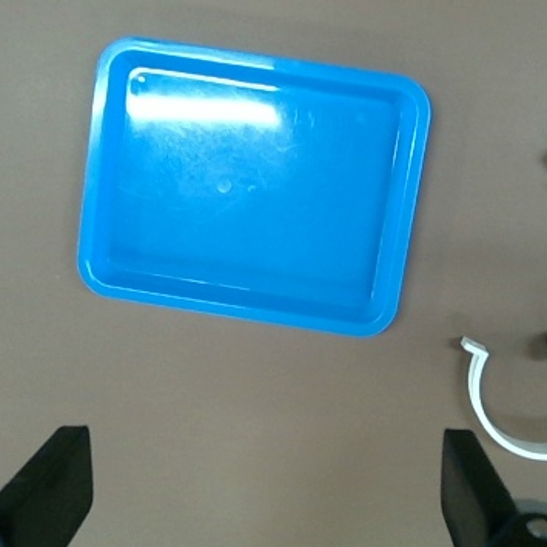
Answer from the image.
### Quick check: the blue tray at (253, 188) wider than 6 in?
Yes.

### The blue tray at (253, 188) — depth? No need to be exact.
About 63 cm.

